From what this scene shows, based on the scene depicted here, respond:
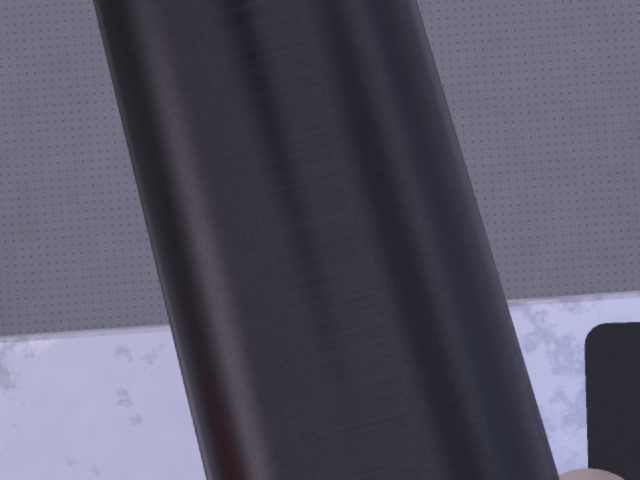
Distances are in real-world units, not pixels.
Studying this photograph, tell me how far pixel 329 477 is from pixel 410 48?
79 mm

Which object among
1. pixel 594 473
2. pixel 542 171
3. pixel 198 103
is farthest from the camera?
pixel 542 171

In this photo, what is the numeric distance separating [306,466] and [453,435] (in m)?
0.02

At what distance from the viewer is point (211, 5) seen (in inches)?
10.11

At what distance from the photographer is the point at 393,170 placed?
252 millimetres

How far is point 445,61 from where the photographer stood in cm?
147.1

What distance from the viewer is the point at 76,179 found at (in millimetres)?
1471

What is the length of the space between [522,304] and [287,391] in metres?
0.46

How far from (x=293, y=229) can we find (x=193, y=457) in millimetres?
453

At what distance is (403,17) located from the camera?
26.9 cm

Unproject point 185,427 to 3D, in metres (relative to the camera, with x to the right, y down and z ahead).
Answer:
(-0.061, 0.086, 0.685)

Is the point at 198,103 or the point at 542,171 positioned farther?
the point at 542,171

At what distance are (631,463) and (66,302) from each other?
88.0cm

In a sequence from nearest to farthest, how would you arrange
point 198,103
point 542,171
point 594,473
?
point 198,103 < point 594,473 < point 542,171

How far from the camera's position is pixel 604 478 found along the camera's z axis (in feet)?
2.15

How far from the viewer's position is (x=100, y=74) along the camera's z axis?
1.47m

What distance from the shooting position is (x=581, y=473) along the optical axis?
26.39 inches

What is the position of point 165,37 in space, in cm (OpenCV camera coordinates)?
(-2.7, -3.5, 26.1)

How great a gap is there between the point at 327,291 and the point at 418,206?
0.02m

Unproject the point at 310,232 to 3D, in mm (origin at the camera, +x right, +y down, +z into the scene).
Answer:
(-2, -1, 246)

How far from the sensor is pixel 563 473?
0.68 metres
